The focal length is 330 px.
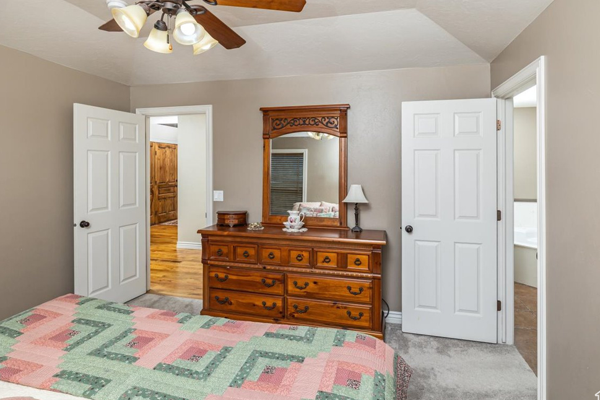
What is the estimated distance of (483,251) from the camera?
2.75m

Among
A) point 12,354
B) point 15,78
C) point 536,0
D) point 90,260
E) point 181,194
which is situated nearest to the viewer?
point 12,354

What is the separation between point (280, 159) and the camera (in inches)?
134

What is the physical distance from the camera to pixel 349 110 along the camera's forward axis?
3227 mm

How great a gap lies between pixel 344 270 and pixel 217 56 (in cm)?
231

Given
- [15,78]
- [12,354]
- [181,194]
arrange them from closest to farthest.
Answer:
1. [12,354]
2. [15,78]
3. [181,194]

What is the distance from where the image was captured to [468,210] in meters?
2.77

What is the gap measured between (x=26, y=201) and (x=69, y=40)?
4.56ft

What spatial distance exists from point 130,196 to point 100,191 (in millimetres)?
389

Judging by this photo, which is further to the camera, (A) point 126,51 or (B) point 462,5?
(A) point 126,51

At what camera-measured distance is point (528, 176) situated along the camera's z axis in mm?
4870

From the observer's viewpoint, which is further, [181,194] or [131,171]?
[181,194]

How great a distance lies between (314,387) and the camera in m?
1.17

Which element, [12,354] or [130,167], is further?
[130,167]

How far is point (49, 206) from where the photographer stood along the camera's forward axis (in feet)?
10.0

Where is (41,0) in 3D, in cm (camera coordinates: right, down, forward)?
(-180, -140, 238)

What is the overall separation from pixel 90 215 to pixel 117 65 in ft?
4.94

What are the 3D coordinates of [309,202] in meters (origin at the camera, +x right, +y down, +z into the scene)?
(0.09, 0.03, 3.33)

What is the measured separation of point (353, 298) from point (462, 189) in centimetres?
128

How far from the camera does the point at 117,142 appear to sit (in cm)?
347

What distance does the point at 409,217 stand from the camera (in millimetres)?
2904

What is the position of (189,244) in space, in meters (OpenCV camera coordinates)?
(-2.02, 0.82, 6.15)

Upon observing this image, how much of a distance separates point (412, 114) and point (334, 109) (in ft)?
2.46
